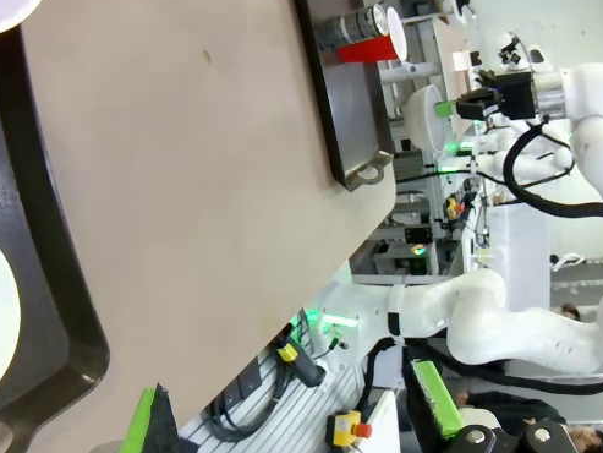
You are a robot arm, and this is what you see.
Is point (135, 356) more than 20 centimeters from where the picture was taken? yes
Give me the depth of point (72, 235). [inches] about 12.5 inches
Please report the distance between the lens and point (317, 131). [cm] about 68.7 centimeters
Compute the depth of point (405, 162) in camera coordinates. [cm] about 251.6 centimeters
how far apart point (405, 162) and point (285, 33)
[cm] about 200.5 centimeters
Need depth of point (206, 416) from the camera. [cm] about 64.5 centimeters
